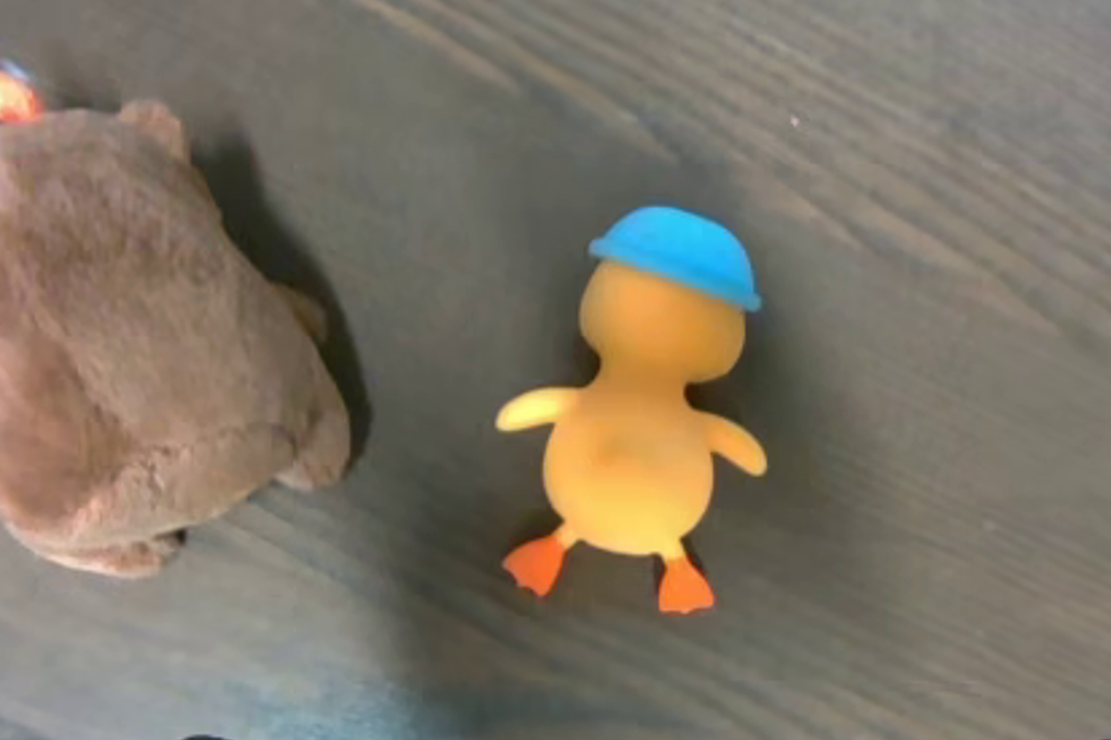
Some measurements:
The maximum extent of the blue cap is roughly 0.042 m.
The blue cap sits 0.249 m from the camera.
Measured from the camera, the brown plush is 0.184 m away.
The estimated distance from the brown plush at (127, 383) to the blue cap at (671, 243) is 0.142 m.
